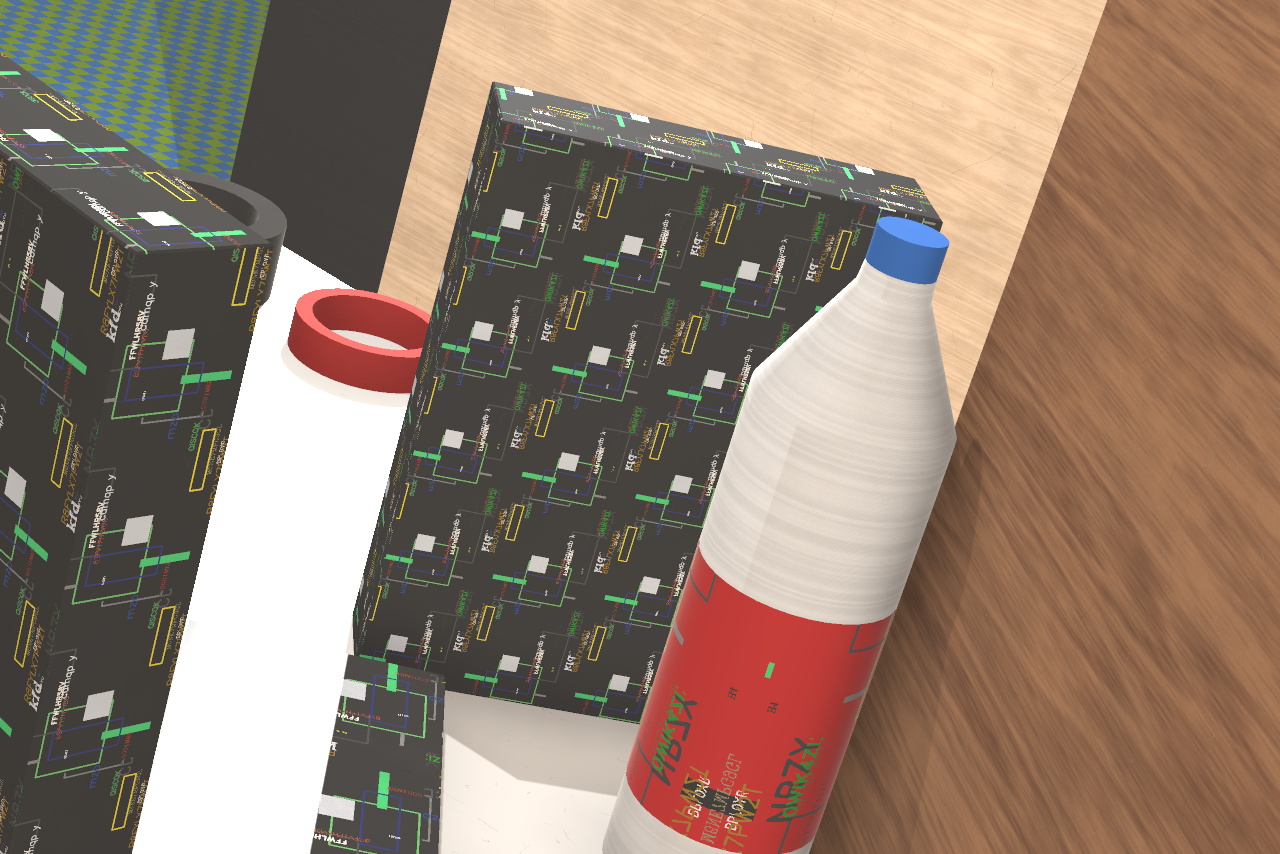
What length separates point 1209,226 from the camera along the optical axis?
86.7cm

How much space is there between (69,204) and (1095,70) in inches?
15.77

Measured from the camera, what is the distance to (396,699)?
45.05 inches

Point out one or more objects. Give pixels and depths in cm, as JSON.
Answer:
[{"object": "bottle", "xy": [797, 570], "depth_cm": 102.3}, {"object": "box", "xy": [593, 389], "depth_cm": 115.3}]

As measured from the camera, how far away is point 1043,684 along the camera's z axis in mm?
929

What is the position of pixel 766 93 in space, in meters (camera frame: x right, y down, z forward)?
(0.090, -0.238, 1.808)

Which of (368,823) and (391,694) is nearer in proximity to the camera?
(368,823)

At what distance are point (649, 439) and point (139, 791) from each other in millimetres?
338

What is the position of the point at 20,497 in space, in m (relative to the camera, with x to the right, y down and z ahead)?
(-0.208, 0.024, 0.854)

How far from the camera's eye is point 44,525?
0.845 metres

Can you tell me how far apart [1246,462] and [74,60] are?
365.6 centimetres

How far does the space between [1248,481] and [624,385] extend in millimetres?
400

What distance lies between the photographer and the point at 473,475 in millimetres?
1164

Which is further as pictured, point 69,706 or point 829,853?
point 829,853

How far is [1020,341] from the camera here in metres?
1.004

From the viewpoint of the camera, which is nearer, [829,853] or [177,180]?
[177,180]

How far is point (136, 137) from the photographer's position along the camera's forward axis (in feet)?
13.050

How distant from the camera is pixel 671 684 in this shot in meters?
1.072
